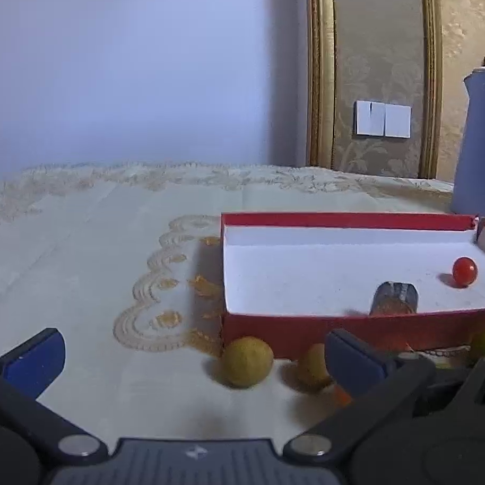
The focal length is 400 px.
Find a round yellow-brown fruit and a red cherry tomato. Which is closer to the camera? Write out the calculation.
Round yellow-brown fruit: pixel (246, 358), depth ≈ 21.3 cm
Red cherry tomato: pixel (464, 270), depth ≈ 30.6 cm
Compare the depths: 21.3 < 30.6
Closer: round yellow-brown fruit
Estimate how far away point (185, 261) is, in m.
0.379
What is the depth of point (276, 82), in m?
1.016
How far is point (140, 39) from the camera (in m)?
0.959
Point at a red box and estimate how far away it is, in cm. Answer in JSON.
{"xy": [290, 289], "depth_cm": 32.4}
